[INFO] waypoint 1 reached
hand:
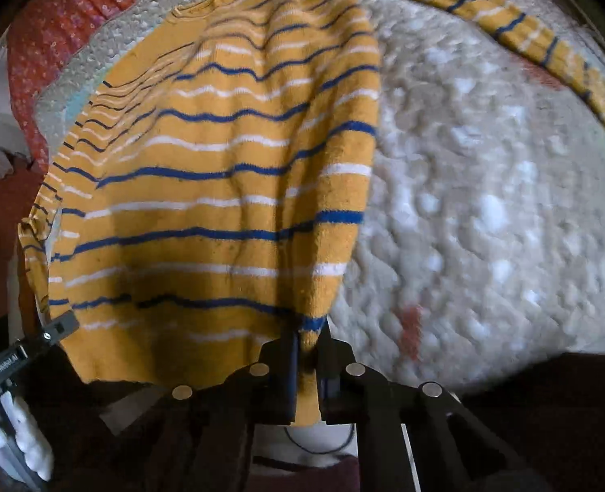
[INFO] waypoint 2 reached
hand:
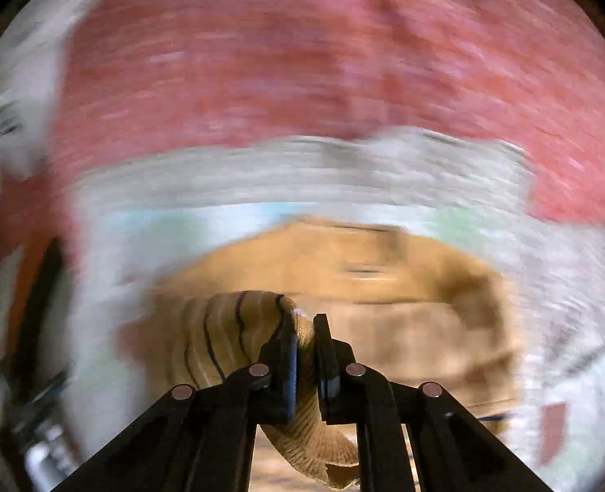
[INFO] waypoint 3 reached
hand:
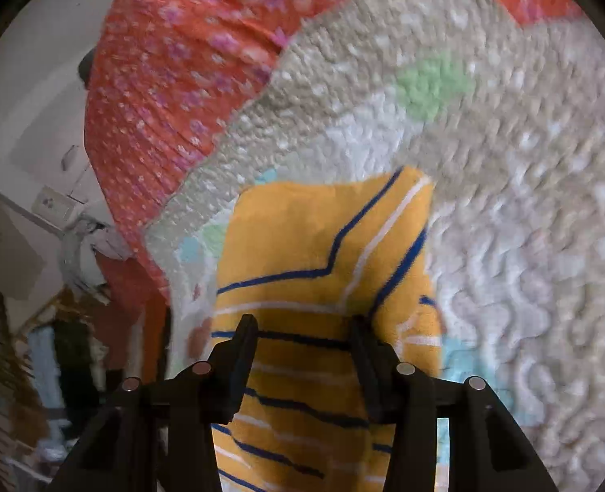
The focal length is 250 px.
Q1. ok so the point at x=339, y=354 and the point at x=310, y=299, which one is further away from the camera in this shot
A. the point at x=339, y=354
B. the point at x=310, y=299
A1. B.

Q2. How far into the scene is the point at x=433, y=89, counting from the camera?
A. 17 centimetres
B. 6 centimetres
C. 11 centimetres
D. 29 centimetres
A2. A.

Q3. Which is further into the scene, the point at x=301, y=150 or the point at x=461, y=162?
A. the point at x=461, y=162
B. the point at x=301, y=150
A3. B.

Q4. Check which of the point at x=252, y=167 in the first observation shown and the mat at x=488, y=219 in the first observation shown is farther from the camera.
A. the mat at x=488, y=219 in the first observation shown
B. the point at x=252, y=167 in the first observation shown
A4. B.

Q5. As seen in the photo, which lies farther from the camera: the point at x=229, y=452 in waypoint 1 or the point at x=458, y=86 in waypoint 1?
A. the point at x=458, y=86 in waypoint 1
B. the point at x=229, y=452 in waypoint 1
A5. A.

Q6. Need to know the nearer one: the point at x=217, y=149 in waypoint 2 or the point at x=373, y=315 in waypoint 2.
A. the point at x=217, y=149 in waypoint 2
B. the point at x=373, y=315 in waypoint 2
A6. B.

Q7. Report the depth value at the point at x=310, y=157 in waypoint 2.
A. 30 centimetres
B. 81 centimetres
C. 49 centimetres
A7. A.

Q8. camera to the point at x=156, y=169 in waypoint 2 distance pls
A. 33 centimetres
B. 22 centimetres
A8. A.

